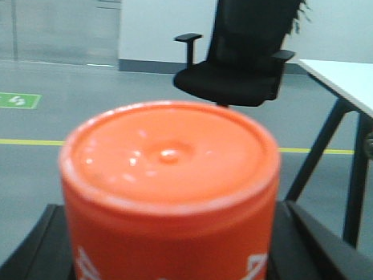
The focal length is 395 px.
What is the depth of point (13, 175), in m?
1.91
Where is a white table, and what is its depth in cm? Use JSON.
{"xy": [366, 77], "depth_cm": 140.1}
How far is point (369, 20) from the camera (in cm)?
373.4
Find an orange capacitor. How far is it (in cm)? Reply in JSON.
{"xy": [170, 198], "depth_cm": 7.1}
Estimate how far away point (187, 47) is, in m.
2.21
